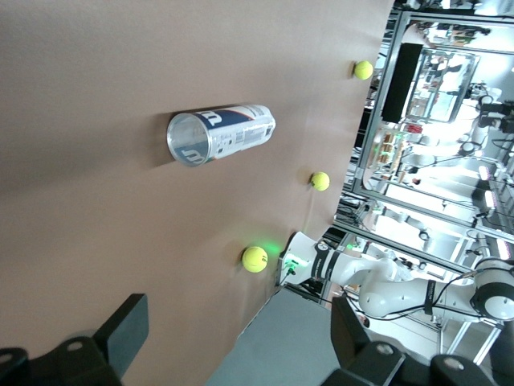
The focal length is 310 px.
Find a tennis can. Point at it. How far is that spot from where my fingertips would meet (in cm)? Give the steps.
Where the fingertips would meet: pixel (239, 314), depth ~ 16.4 cm
Tennis can: pixel (221, 135), depth ~ 45.4 cm
Forward = object depth - fingertip depth = 45.4 - 16.4 = 29.0 cm
Right of the fingertips ~ -4.5 cm
Down from the fingertips ~ -15.1 cm
Distance = sqrt(forward**2 + right**2 + down**2) = sqrt(29.0**2 + (-4.5)**2 + (-15.1)**2) = 33.0 cm
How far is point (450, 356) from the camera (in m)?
0.101
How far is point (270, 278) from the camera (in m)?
1.101
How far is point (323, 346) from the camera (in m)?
1.200
